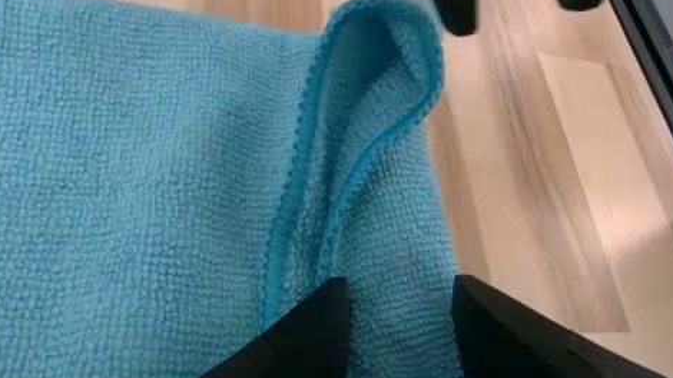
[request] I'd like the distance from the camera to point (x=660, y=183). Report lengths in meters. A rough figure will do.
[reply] That's 0.16 m.
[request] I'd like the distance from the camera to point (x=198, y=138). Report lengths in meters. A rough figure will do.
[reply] That's 0.11 m.
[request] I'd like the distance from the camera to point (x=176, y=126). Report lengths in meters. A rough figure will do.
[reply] That's 0.11 m.
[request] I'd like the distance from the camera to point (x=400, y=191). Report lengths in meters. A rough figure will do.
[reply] That's 0.11 m.
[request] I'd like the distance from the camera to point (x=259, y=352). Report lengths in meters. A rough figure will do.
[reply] That's 0.07 m.
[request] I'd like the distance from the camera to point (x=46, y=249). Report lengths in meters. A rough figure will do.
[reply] That's 0.09 m.
